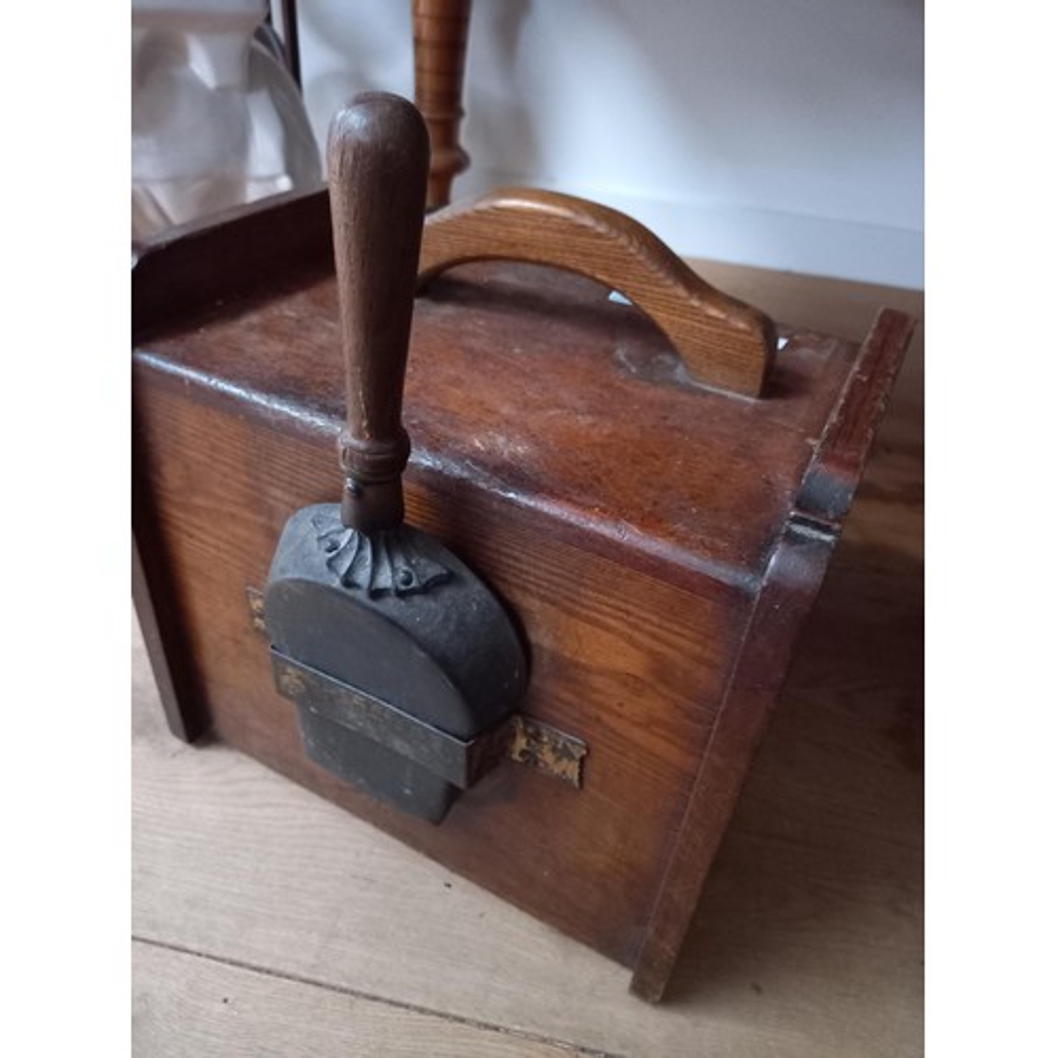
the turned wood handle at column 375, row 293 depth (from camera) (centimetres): 53.5
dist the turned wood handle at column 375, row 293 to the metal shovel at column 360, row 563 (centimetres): 12.1
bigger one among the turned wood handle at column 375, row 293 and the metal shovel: metal shovel
